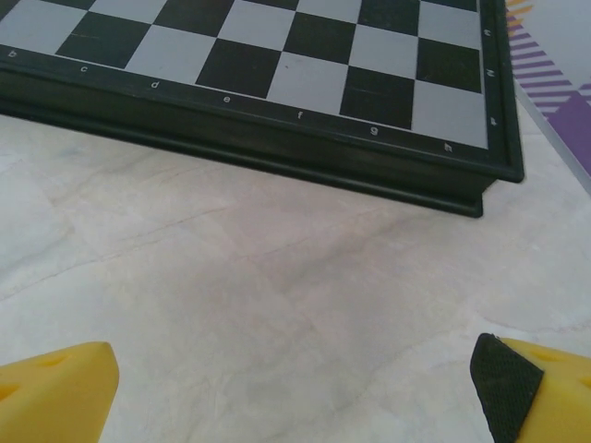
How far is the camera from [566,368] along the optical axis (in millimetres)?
72

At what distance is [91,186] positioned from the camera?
0.207m

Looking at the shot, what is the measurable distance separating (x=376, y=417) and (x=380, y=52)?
20.1 cm

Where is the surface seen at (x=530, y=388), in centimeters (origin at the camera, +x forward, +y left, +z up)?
(7.3, -4.8, -3.3)

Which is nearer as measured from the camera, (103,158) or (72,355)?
(72,355)

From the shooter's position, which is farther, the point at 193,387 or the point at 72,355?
the point at 193,387

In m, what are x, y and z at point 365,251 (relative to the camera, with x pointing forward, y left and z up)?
(0.202, -0.041, -0.016)

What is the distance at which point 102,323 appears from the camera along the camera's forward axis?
0.174 meters

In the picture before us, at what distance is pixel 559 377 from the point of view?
0.068m

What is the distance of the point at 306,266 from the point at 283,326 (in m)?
0.034

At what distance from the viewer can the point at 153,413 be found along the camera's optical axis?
0.520 feet

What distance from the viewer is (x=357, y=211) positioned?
0.214 meters

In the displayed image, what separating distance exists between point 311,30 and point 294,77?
1.73 inches

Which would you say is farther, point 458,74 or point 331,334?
point 458,74

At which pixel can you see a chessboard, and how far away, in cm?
(278, 65), 20.7 cm

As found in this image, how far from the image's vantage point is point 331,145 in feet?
0.635

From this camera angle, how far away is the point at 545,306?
0.196 metres

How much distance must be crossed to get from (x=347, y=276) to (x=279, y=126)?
8.7 cm
